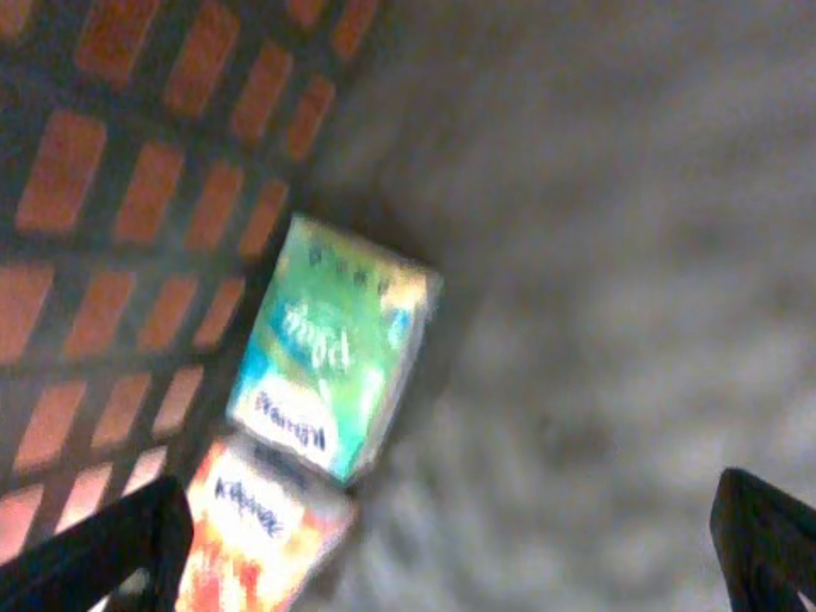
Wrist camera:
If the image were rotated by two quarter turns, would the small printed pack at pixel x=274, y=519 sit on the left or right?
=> right
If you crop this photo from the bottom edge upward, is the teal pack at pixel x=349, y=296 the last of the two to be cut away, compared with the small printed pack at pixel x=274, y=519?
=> yes
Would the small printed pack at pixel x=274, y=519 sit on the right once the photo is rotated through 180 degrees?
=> yes
